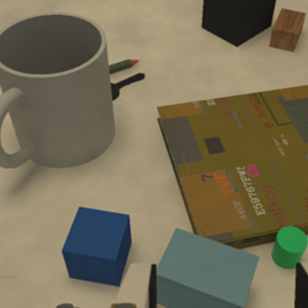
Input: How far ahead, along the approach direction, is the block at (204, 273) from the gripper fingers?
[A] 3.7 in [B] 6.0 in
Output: A
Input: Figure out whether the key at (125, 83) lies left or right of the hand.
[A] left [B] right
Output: A
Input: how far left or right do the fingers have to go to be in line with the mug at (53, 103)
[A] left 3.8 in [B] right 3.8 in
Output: A
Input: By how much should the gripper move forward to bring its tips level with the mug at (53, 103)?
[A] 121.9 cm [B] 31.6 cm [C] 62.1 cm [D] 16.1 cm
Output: D
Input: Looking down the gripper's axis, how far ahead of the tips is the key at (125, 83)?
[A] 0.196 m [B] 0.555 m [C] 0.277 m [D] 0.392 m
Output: C
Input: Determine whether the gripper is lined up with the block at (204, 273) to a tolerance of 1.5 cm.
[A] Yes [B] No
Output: B
